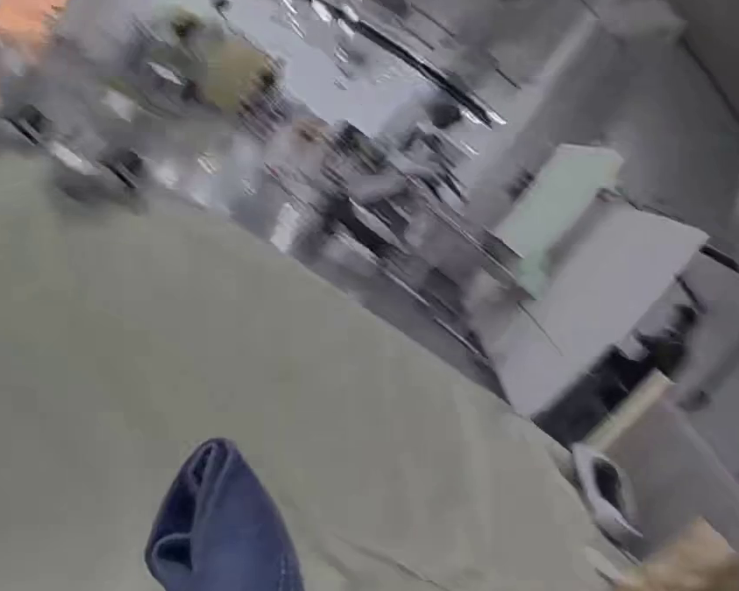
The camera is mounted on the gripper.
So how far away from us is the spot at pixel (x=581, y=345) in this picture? 314 centimeters from the camera.
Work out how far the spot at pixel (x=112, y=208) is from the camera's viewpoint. About 84 centimeters from the camera.
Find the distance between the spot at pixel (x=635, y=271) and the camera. Roughly 308 centimeters.
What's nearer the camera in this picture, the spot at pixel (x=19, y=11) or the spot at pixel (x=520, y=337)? The spot at pixel (x=520, y=337), I think.
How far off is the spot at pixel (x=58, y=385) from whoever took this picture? It's roughly 37 centimeters from the lens.
